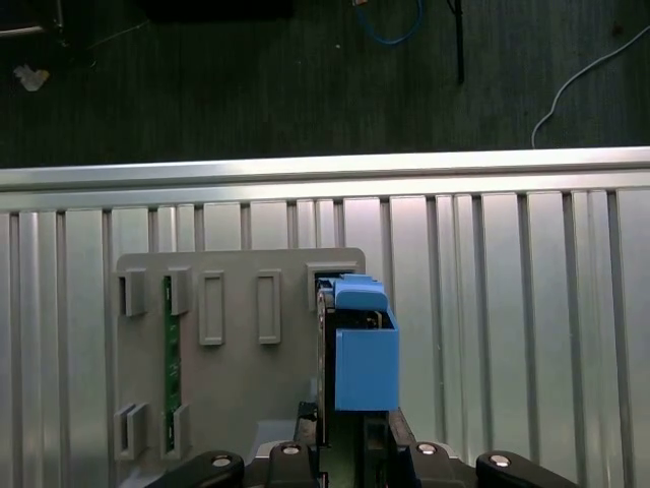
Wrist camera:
Which is the more faraway one, the spot at pixel (563, 400) or the spot at pixel (509, 16)? The spot at pixel (509, 16)
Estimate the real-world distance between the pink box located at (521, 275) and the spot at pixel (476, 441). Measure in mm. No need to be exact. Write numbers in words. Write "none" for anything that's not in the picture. none
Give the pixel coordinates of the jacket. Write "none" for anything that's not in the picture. none
Give the pixel coordinates of any holder. Write "none" for anything that's not in the picture. (239, 397)
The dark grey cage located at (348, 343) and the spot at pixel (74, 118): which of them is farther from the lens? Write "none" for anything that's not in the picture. none
Please tell me the depth of the spot at pixel (600, 269) as seen from the camera. Measure in mm. No need to be exact. Write numbers in words. Three hundred forty-four millimetres
Next, the distance between the green strip located at (173, 351) and the spot at pixel (431, 405). Measure in mm. No need to be exact. Write numbers in words. Write "none" for anything that's not in the picture. Two hundred eighteen millimetres
